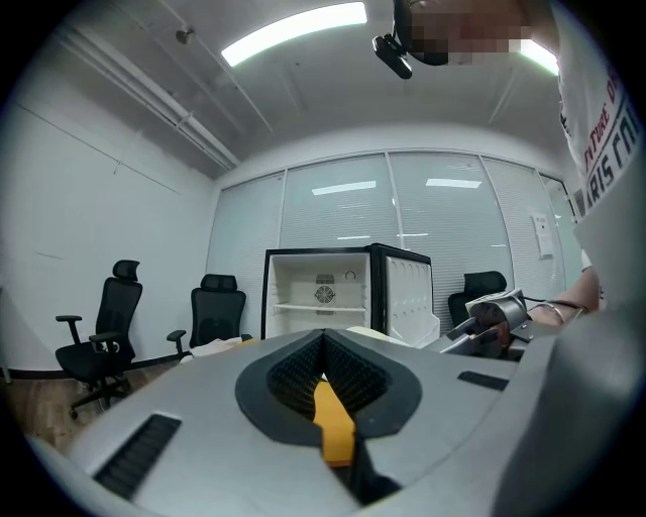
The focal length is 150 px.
Who is nearer to the camera, the surface at 456,283 or the surface at 413,148?

surface at 456,283

From the camera, how far is the surface at 428,217 in centimetres? Leave out the unit.

108

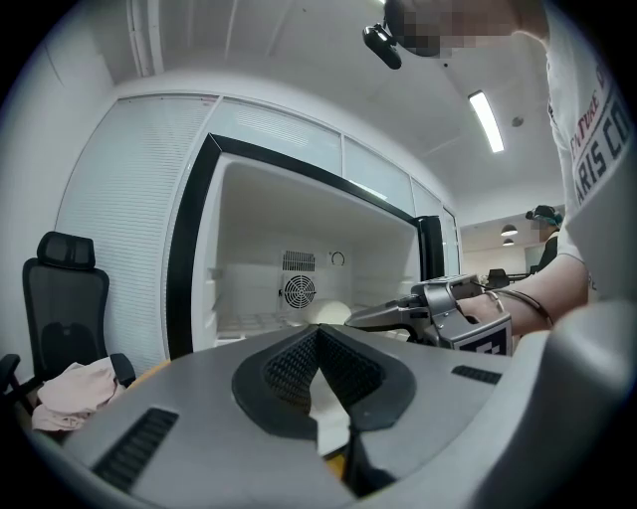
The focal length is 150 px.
Who is nearer to the camera, the surface at 273,168 or the surface at 324,184?

surface at 273,168

From the camera, how far is the surface at 414,330 in centimetres? Leave out the unit.

15

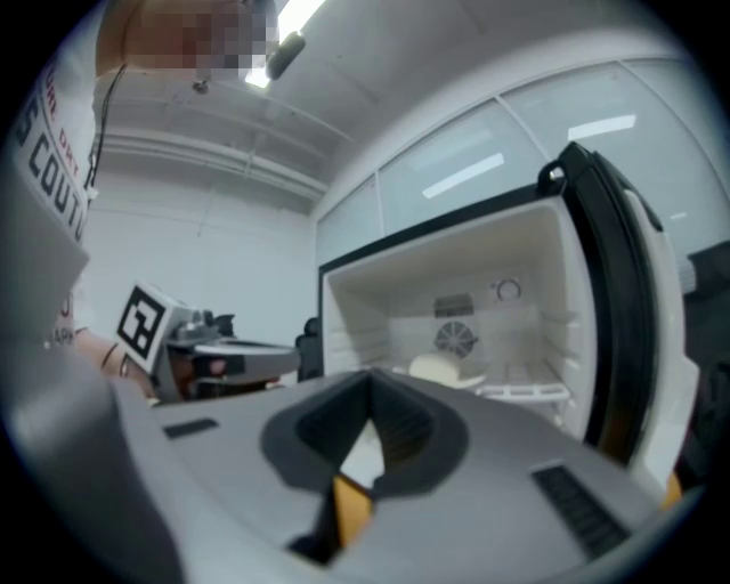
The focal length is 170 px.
Who is nearer to the camera, the surface at 460,383 or the surface at 314,236?

surface at 460,383

From the camera, how far is the surface at 292,204 in centimetres? Leave out the unit.

214

